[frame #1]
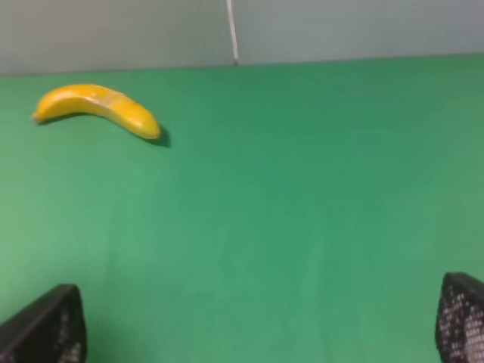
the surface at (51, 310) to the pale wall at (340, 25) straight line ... 23 in.
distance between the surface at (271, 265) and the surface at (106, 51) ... 16 in.
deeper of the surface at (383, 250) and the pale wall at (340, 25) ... The pale wall at (340, 25).
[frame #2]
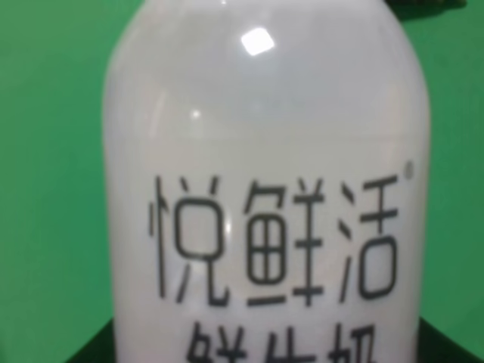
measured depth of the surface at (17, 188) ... 14 in.
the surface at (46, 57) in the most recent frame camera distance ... 15 in.
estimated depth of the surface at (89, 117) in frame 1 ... 24 in.
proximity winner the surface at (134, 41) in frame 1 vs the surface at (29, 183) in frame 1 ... The surface at (29, 183) in frame 1.
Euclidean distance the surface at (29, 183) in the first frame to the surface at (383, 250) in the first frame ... 16 in.
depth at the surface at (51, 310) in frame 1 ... 4 in.
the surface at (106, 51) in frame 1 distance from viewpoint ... 26 in.
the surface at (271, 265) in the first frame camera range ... 17 in.
